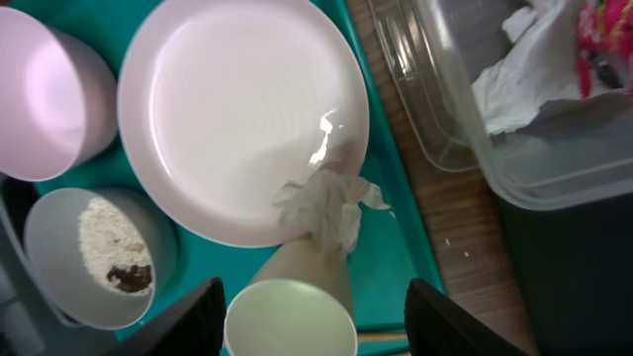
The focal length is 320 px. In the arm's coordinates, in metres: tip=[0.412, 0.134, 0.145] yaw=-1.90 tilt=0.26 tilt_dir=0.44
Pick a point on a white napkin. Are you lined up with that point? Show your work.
White napkin: pixel (319, 204)
Going straight down, the gripper lands at: (348, 186)
Offset right in the picture ~ -0.019 m
Offset up in the picture ~ -0.014 m
Picture right, in the arm's axes = (cos(yaw), sin(yaw)) = (cos(-1.90), sin(-1.90)) = (-0.323, -0.946)
Picture up, in the arm's axes = (-sin(yaw), cos(yaw)) = (0.946, -0.323)
Move = offset right * picture right + offset up * picture up = -0.019 * (-0.323, -0.946) + (-0.014) * (0.946, -0.323) = (-0.007, 0.022) m
Target = tip + move = (0.412, 0.134) + (-0.007, 0.022) = (0.405, 0.156) m
Length of the move = sqrt((-0.007)**2 + 0.022**2) = 0.023 m
Lined up (within 0.02 m)? 0.023 >= 0.02, so no
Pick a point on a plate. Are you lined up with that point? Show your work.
Plate: pixel (244, 107)
Going straight down, the gripper lands at: (348, 186)
Offset right in the picture ~ -0.080 m
Offset up in the picture ~ 0.049 m
Picture right, in the arm's axes = (cos(yaw), sin(yaw)) = (cos(-1.90), sin(-1.90)) = (-0.323, -0.946)
Picture up, in the arm's axes = (-sin(yaw), cos(yaw)) = (0.946, -0.323)
Move = offset right * picture right + offset up * picture up = -0.080 * (-0.323, -0.946) + 0.049 * (0.946, -0.323) = (0.072, 0.060) m
Target = tip + move = (0.412, 0.134) + (0.072, 0.060) = (0.484, 0.194) m
Length of the move = sqrt(0.072**2 + 0.060**2) = 0.094 m
Lined up (within 0.02 m)? 0.094 >= 0.02, so no
